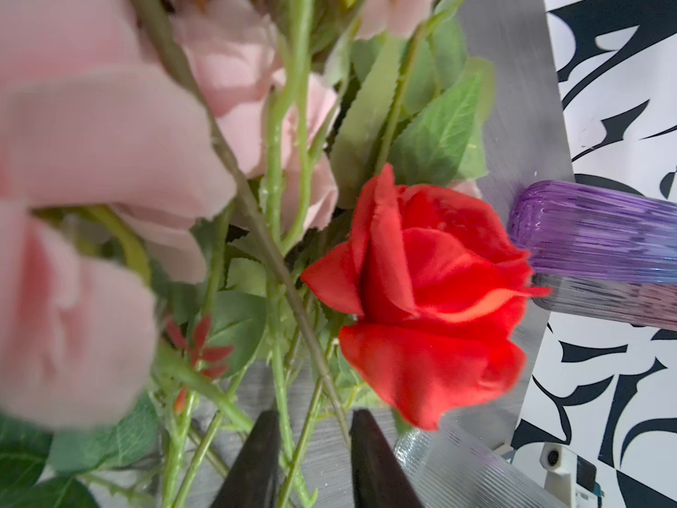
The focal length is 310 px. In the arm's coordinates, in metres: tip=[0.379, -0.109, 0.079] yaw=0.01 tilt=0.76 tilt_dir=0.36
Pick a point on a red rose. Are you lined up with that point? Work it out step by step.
Red rose: pixel (428, 274)
Going straight down, the gripper lands at: (244, 374)
Gap right in the image ~ 0.036 m
Gap up in the image ~ 0.044 m
Image right, in the arm's axes = (cos(yaw), sin(yaw)) = (cos(0.01), sin(0.01)) = (1.000, 0.010)
Image up, in the arm's axes = (-sin(yaw), cos(yaw)) = (-0.010, 1.000)
Move = gap right * image right + gap up * image up = 0.036 * (1.000, 0.010) + 0.044 * (-0.010, 1.000) = (0.036, 0.044) m
New position = tip + move = (0.379, -0.109) + (0.036, 0.044) = (0.415, -0.065) m
Length of the move = sqrt(0.036**2 + 0.044**2) = 0.057 m
Lined up (within 0.02 m)? 0.057 >= 0.02, so no
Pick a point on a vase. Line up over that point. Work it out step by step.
Vase: pixel (592, 232)
Going straight down, the gripper lands at: (244, 374)
Gap right in the image ~ 0.375 m
Gap up in the image ~ 0.019 m
Image right, in the arm's axes = (cos(yaw), sin(yaw)) = (cos(0.01), sin(0.01)) = (1.000, 0.010)
Image up, in the arm's axes = (-sin(yaw), cos(yaw)) = (-0.010, 1.000)
Move = gap right * image right + gap up * image up = 0.375 * (1.000, 0.010) + 0.019 * (-0.010, 1.000) = (0.375, 0.023) m
New position = tip + move = (0.379, -0.109) + (0.375, 0.023) = (0.754, -0.086) m
Length of the move = sqrt(0.375**2 + 0.023**2) = 0.376 m
Lined up before the move (within 0.02 m)? 0.376 >= 0.02, so no
